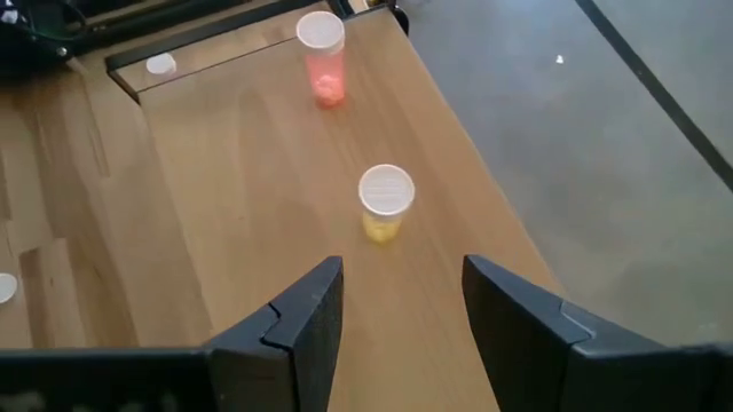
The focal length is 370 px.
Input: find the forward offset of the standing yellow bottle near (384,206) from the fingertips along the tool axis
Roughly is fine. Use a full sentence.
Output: The fingertips would draw even with the standing yellow bottle near (384,206) after a forward move of 0.07 metres.
